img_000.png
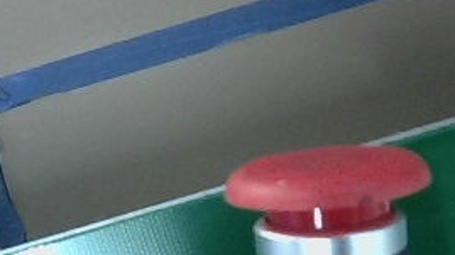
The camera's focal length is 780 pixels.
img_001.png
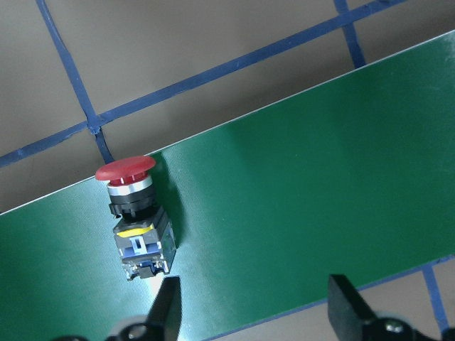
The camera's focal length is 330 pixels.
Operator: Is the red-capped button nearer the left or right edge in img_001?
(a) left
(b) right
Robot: (a) left
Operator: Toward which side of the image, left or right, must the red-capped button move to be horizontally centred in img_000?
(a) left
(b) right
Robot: (a) left
